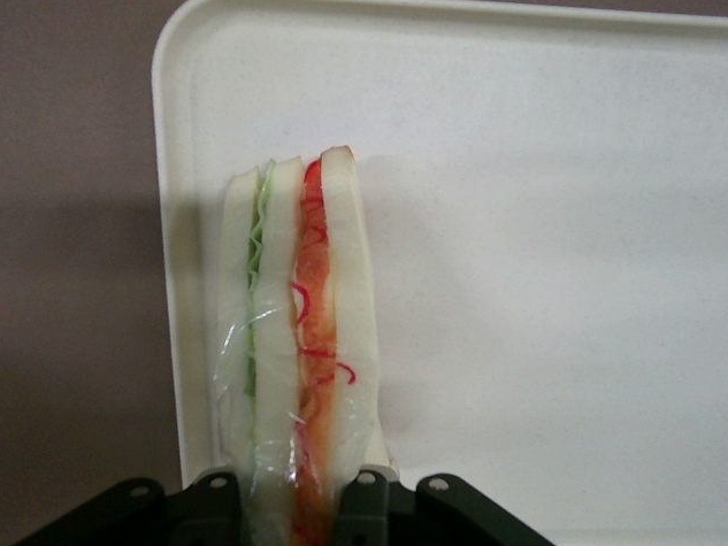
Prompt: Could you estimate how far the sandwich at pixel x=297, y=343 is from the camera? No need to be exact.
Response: About 13 cm from the camera.

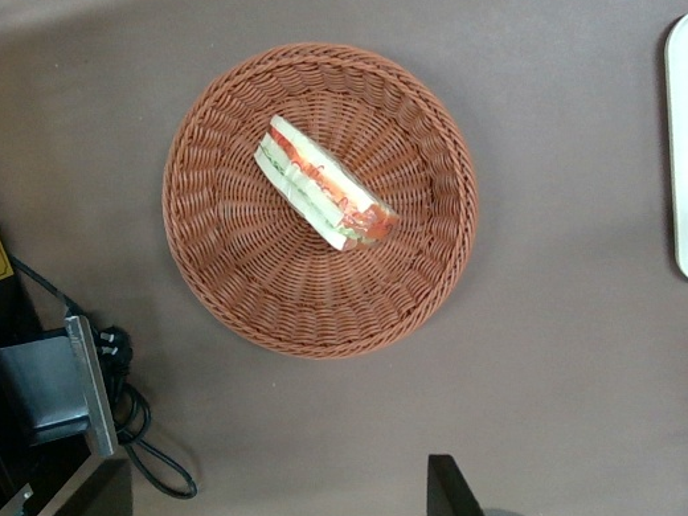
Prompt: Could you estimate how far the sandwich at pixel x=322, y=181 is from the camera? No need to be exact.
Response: About 42 cm from the camera.

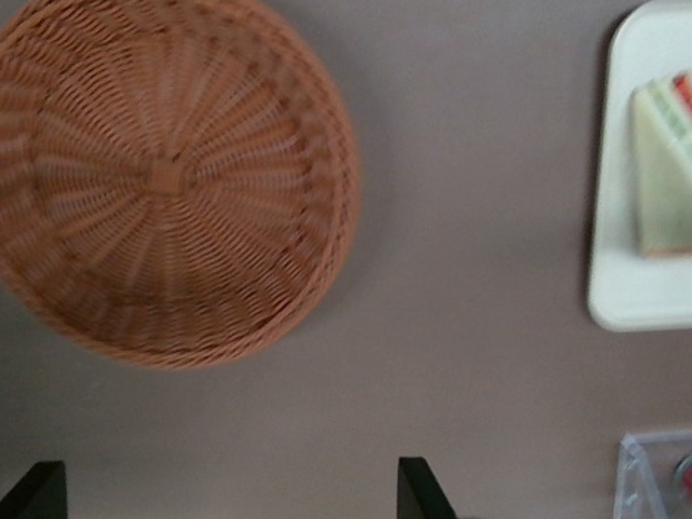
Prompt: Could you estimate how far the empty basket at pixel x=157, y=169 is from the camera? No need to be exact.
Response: About 44 cm from the camera.

